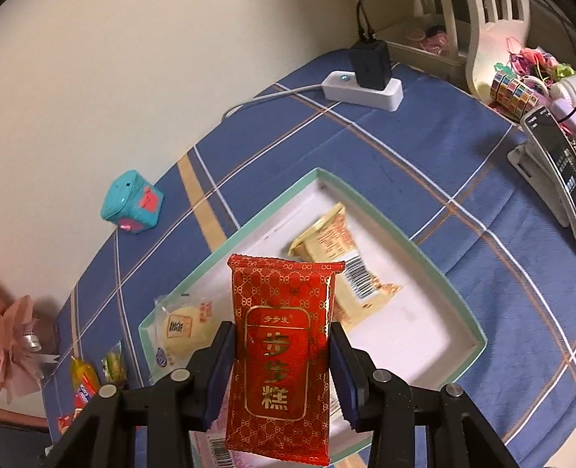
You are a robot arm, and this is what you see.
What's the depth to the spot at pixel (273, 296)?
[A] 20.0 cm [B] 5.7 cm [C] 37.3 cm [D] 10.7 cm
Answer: [D]
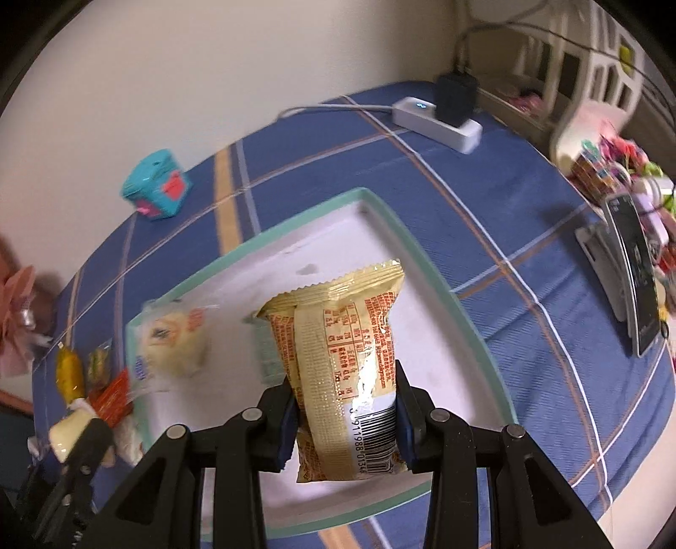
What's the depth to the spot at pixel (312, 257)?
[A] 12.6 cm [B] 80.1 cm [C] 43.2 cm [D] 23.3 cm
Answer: [D]
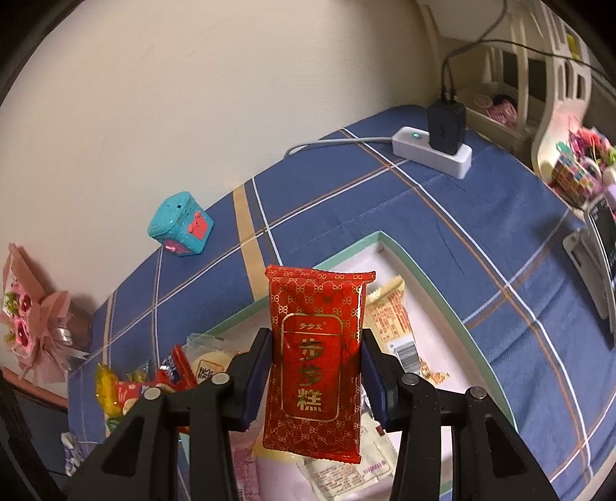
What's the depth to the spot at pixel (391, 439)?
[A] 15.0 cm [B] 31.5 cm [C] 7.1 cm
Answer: [A]
